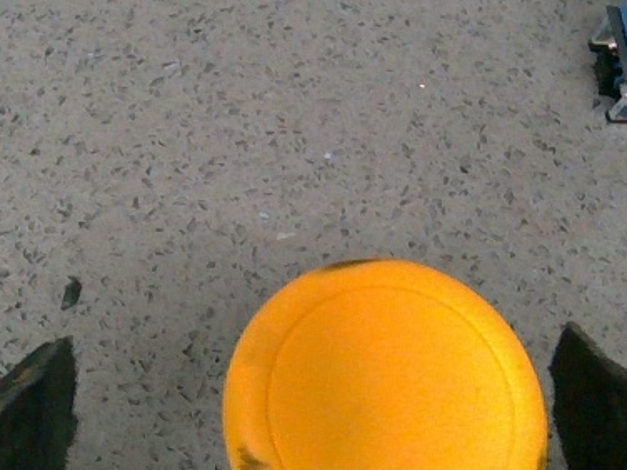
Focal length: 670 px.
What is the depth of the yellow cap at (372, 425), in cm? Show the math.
Actual span ≈ 3.8 cm
Edges: (222, 425), (547, 425)
Span in pixels = 547 - 222 = 325 px
Distance = focal length × actual span / span in pixels = 670 × 3.8 / 325 = 7.8 cm
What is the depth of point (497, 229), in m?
0.169
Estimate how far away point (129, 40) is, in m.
0.198
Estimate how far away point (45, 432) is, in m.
0.087
